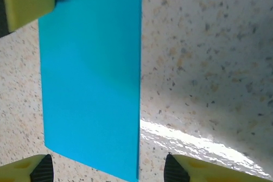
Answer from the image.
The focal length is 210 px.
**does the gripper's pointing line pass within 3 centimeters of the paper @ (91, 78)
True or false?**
True.

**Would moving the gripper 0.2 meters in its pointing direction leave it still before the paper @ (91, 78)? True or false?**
False.

